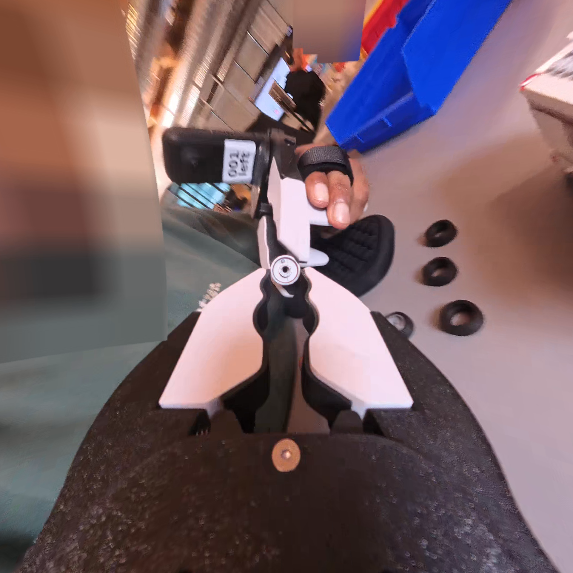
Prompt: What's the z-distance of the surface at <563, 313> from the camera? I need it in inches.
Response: 5.1in, roughly.

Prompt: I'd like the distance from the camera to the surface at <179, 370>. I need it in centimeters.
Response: Somewhere near 7.1cm.

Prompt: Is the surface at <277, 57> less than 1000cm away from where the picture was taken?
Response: Yes

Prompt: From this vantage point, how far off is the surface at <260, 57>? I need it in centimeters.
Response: The camera is 500.0cm from the surface at <260, 57>.

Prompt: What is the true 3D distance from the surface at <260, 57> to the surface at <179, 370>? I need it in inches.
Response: It's about 271.1in.

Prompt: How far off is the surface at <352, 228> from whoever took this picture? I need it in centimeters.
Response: I'd say 33.7cm.

